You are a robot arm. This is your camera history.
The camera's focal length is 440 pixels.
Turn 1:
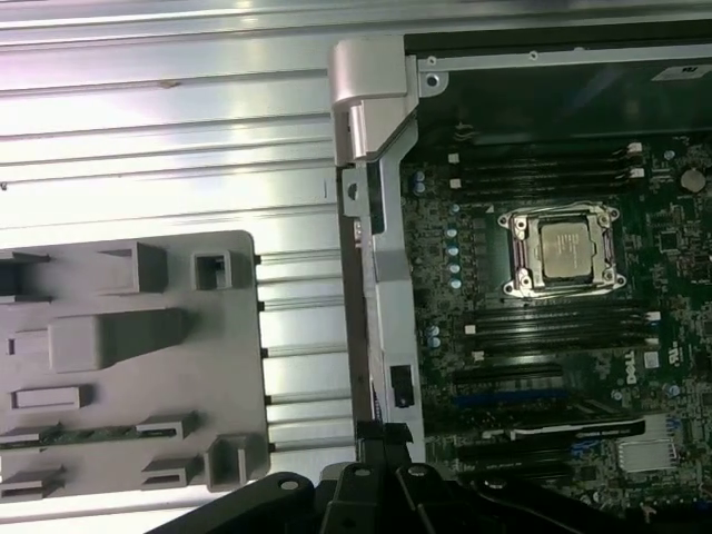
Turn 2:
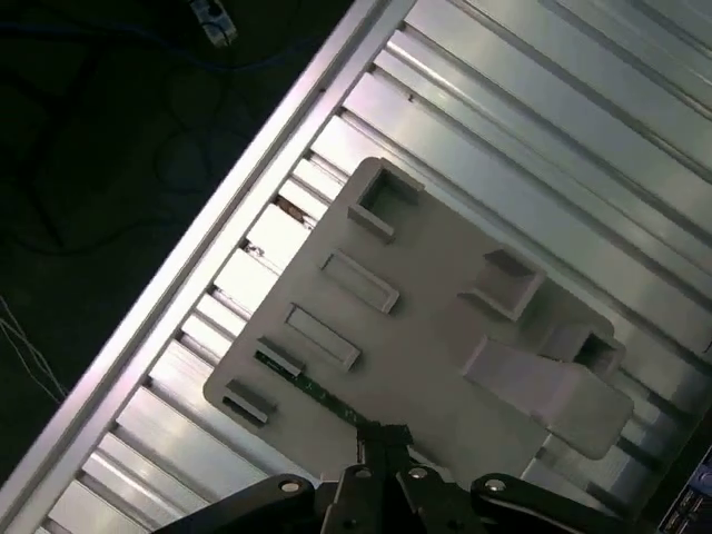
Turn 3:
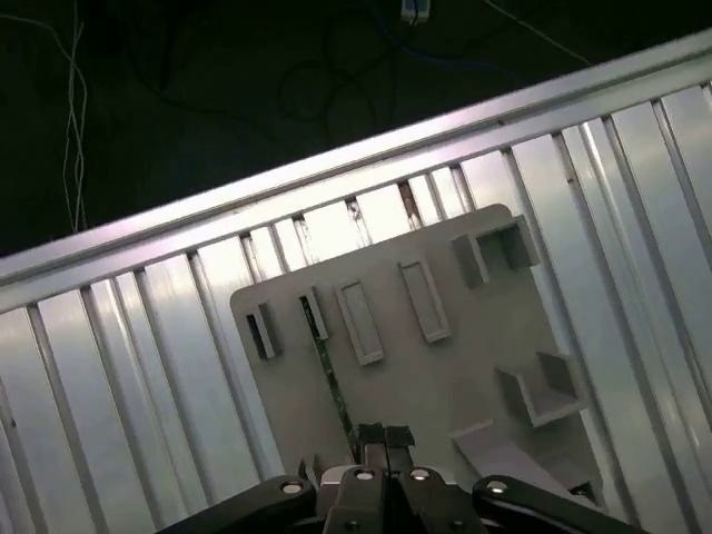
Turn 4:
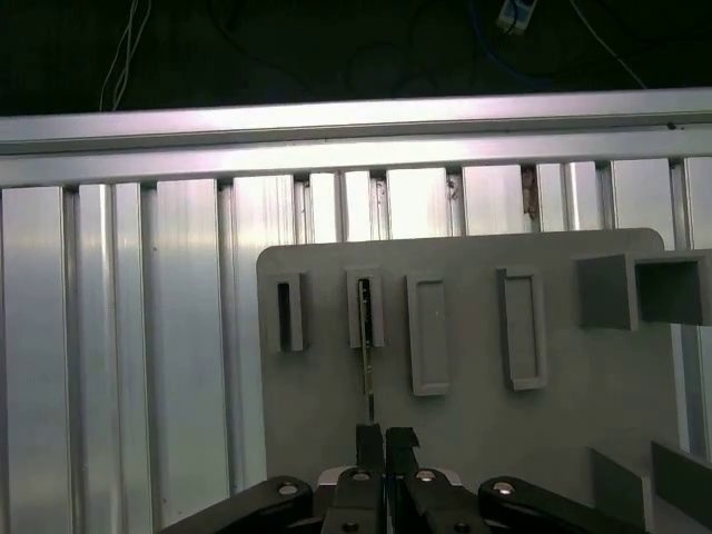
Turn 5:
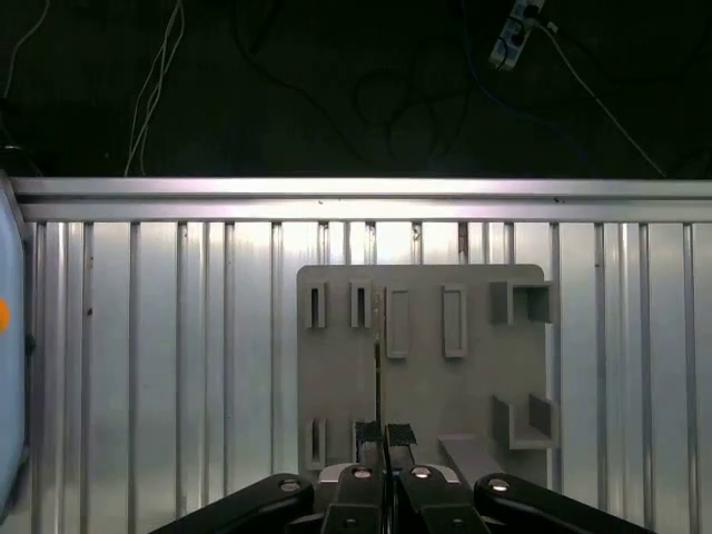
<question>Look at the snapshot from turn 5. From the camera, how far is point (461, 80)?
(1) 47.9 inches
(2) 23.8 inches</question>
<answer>(1) 47.9 inches</answer>
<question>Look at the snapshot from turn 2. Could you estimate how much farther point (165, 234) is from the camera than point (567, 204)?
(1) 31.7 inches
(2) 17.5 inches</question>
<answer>(1) 31.7 inches</answer>
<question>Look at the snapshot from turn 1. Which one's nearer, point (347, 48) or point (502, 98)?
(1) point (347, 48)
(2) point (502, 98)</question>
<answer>(1) point (347, 48)</answer>
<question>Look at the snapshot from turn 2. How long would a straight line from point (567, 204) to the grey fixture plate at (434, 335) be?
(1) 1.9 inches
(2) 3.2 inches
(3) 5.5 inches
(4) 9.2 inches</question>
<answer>(3) 5.5 inches</answer>
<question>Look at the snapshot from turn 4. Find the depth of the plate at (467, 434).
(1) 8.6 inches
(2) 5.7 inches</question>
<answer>(1) 8.6 inches</answer>
